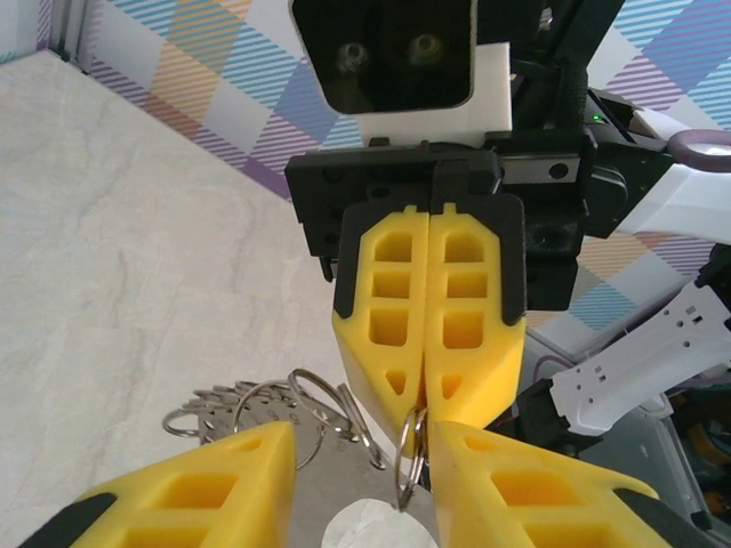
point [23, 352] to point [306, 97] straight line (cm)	47.8
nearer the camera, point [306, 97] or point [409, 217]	point [409, 217]
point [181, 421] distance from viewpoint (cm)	40.3
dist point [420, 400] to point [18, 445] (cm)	35.7
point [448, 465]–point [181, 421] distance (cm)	38.5
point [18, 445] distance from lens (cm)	32.8
